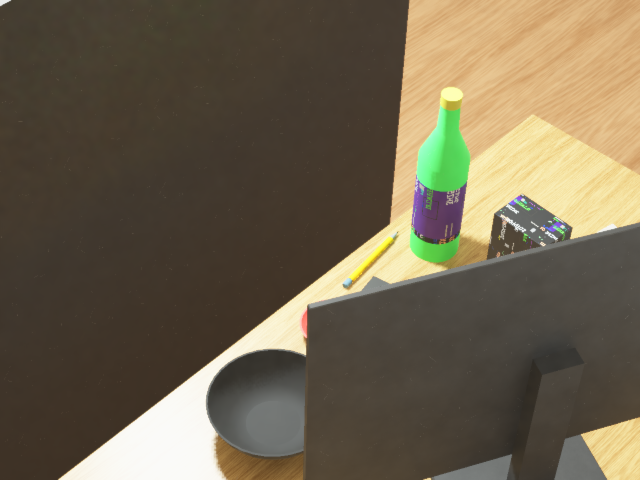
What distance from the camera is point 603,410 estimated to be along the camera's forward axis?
169.3 cm

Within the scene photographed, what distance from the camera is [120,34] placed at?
1.85 metres

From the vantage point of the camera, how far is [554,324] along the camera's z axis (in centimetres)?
152.1

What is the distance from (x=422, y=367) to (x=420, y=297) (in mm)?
122

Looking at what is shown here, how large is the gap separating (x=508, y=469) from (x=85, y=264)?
730 mm

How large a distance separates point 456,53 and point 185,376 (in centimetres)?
160.6

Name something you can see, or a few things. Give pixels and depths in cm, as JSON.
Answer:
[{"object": "bottle", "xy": [441, 185], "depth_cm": 192.8}, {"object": "bowl", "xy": [260, 403], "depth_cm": 184.2}]

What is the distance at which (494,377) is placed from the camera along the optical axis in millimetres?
1555

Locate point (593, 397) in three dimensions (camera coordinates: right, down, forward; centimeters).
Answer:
(34.1, 19.7, 166.3)

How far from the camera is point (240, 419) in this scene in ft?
5.97

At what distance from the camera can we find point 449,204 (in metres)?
1.96

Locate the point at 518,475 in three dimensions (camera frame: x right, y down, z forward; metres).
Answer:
(0.251, 0.298, 1.684)

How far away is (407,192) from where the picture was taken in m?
3.33

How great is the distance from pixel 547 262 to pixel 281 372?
1.772 feet

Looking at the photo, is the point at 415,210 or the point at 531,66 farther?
the point at 531,66

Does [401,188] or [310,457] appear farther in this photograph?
[401,188]

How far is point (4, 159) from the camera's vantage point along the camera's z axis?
1.80m

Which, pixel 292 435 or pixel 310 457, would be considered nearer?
pixel 310 457
